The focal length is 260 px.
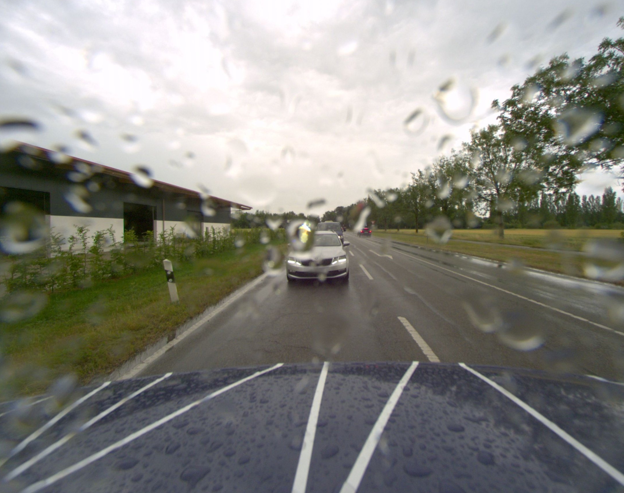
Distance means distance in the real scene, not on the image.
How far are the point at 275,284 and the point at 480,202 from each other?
2874 cm

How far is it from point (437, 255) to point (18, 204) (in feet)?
188

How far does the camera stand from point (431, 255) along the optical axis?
14.1 meters

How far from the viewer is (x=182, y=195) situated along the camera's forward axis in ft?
144

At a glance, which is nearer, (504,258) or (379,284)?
(379,284)

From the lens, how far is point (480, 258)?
1287 centimetres

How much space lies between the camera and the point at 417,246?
2074 centimetres

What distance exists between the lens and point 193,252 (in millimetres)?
15018

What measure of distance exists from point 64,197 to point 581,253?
40236 mm

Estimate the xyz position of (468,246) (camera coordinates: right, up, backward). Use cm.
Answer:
(1319, 6, -2134)

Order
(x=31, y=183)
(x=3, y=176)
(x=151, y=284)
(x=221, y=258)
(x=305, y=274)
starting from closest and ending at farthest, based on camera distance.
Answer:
(x=305, y=274) → (x=151, y=284) → (x=221, y=258) → (x=3, y=176) → (x=31, y=183)

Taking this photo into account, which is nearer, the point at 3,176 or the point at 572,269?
the point at 572,269

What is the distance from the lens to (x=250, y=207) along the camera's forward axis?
2547 inches

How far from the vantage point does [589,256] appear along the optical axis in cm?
1398

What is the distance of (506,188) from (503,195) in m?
1.87

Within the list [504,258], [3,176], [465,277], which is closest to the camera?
[465,277]

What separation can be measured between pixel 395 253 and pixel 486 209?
66.9 ft

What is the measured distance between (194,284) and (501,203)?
27672mm

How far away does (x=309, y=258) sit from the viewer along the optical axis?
710 centimetres

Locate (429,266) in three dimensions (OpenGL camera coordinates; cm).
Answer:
(471, -79, -1025)

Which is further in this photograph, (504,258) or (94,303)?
(504,258)

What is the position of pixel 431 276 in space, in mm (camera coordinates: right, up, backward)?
(3854, -947, -8249)

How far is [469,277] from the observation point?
8.12 meters
